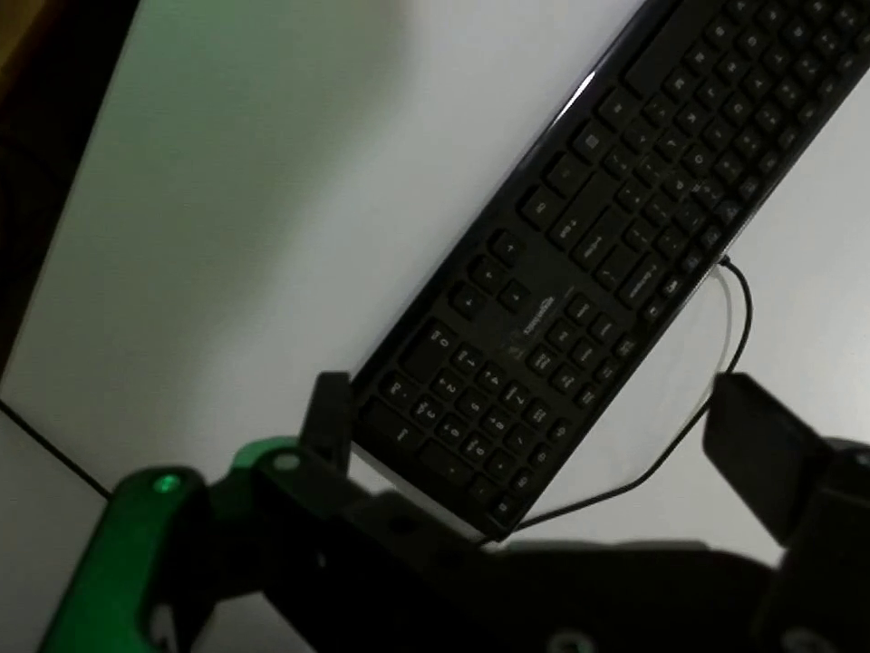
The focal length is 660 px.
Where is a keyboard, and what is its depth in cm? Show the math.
Position in the image: (521, 338)
Endpoints: (535, 144), (705, 274)
Size in pixels = sqrt((705 - 535)^2 + (274 - 144)^2) = 214 px
Physical size ≈ 13.3 cm
Distance from the camera = focal length * physical size / size in pixels = 660 * 13.3 / 214 = 41.0 cm
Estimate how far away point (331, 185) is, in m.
0.363
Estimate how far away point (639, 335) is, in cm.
40.2
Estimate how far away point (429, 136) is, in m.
0.371
